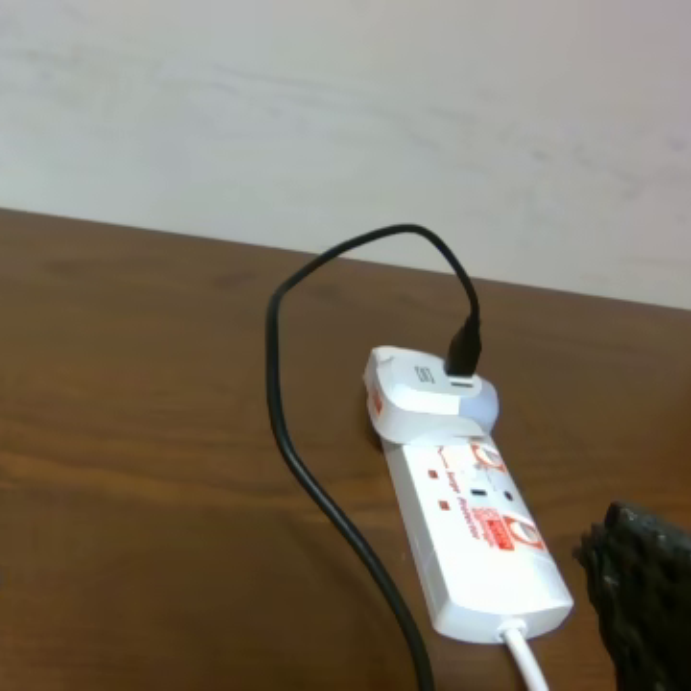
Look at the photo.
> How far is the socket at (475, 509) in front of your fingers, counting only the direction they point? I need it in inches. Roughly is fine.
7 inches
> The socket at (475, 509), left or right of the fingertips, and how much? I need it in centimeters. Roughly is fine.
Right 10 centimeters
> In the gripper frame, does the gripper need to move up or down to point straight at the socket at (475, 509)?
Down
